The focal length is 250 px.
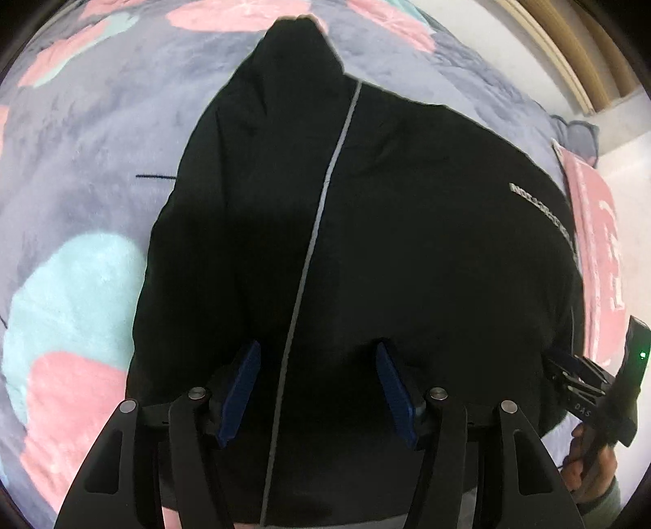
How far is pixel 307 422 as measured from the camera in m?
0.109

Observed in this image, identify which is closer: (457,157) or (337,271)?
(337,271)

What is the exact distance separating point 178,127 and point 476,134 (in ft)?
0.817

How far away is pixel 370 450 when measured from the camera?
109mm

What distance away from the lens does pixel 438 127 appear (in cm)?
15.5

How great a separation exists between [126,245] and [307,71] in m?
0.180

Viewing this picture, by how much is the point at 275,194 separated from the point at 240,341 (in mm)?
77

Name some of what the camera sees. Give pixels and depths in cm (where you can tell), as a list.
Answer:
- grey bedspread (81, 143)
- large black garment (407, 244): 13.2 cm

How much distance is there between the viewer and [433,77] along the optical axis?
0.957ft

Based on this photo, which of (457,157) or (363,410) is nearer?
(363,410)

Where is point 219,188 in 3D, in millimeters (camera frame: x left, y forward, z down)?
(54, 123, -49)

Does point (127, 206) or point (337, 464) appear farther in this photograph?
point (127, 206)

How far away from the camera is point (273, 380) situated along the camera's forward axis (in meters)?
0.112

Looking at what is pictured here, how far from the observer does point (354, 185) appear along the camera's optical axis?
0.442 feet

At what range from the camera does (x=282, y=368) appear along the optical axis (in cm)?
11.3

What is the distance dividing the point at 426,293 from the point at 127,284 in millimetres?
176

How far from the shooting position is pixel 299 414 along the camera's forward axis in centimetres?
11.0

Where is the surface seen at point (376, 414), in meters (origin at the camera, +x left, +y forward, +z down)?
(-0.029, 0.114, 0.068)
